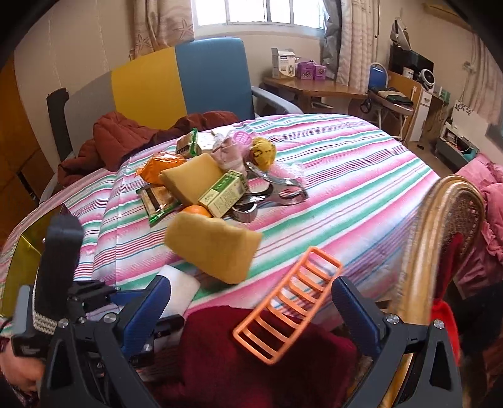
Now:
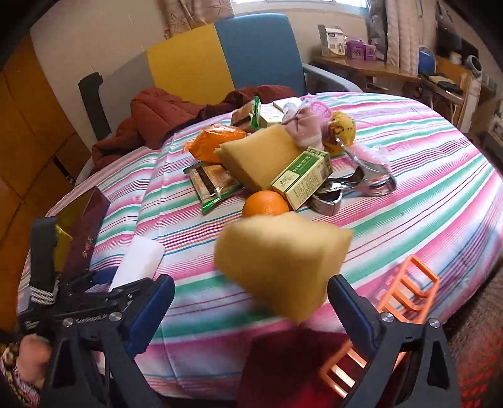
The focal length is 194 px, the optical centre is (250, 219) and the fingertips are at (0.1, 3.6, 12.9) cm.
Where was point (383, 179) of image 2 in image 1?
[297, 190]
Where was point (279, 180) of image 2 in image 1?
[205, 197]
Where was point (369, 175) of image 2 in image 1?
[279, 188]
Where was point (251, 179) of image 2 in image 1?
[184, 197]
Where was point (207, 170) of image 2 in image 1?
[154, 191]
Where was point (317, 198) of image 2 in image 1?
[235, 210]
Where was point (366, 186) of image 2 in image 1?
[280, 197]
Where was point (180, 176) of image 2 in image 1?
[134, 196]
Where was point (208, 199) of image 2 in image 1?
[154, 214]
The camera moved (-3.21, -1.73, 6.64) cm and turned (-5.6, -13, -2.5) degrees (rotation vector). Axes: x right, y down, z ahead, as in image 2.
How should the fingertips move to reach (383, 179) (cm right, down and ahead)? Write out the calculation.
Match in image 1: (297, 190)
Lens distortion: too large to triangulate
Depth ≈ 20.2 cm
Right of the camera ≈ 16.9 cm
Down from the camera ≈ -5.1 cm
Offset = (right, down, depth) − fingertips = (16.9, -5.1, 20.2) − (0.1, 3.6, 12.9) = (16.8, -8.7, 7.3) cm
If I closed now, would that point be between the fingertips? no
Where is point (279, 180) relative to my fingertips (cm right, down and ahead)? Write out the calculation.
Match in image 1: (205, 197)
Lens distortion: too large to triangulate
Depth ≈ 20.5 cm
Right of the camera ≈ 3.2 cm
Down from the camera ≈ -4.2 cm
Offset = (right, down, depth) − fingertips = (3.2, -4.2, 20.5) − (0.1, 3.6, 12.9) = (3.1, -7.8, 7.6) cm
If I closed now, would that point be between the fingertips? no
